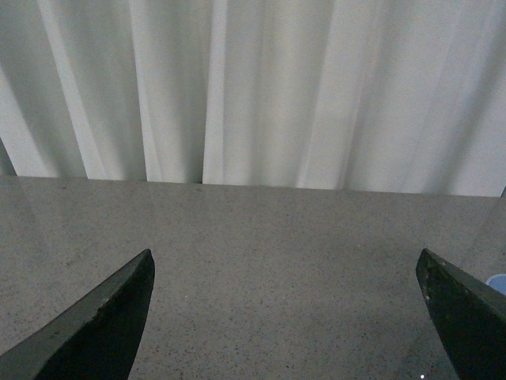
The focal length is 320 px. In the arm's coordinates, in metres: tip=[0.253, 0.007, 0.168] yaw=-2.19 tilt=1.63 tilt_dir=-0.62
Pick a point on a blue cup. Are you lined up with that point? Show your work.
Blue cup: pixel (498, 282)
Spot straight below the gripper: below the picture
Error right in the picture ≈ 0.269 m
Error up in the picture ≈ 0.186 m
Picture right, in the arm's axes = (cos(yaw), sin(yaw)) = (cos(-2.19), sin(-2.19)) = (-0.580, -0.814)
Picture up, in the arm's axes = (-sin(yaw), cos(yaw)) = (0.814, -0.580)
Move = error right · picture right + error up · picture up = 0.269 · (-0.580, -0.814) + 0.186 · (0.814, -0.580) = (-0.005, -0.327) m
New position = tip + move = (0.253, 0.007) + (-0.005, -0.327) = (0.248, -0.320) m
Distance to move = √((-0.005)² + (-0.327)²) = 0.327 m
Lined up (within 0.02 m)? 0.327 ≥ 0.02, so no
